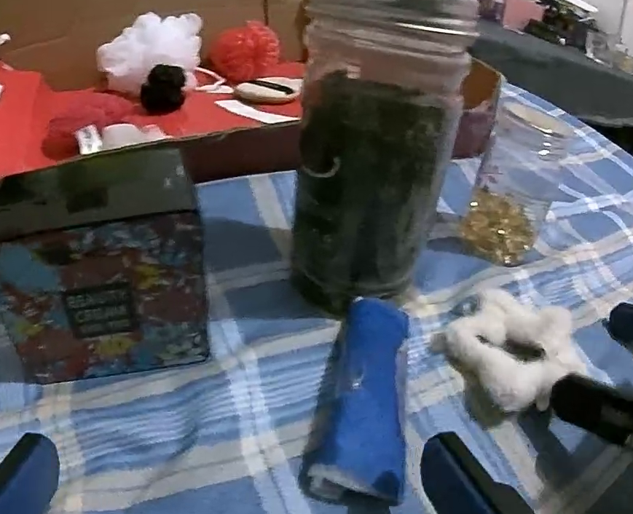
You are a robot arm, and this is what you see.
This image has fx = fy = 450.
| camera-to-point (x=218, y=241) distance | 209 millimeters |
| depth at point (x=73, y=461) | 114 millimeters |
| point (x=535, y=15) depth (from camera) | 1310 millimeters |
